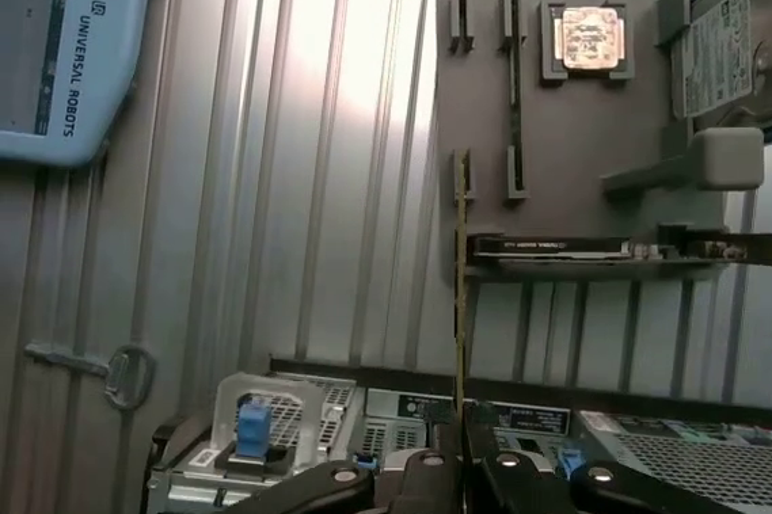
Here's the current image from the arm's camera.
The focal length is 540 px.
the processor chip located at x=592, y=31 observed depth (m): 0.369
object width the processor chip located at x=592, y=31 (m): 0.043
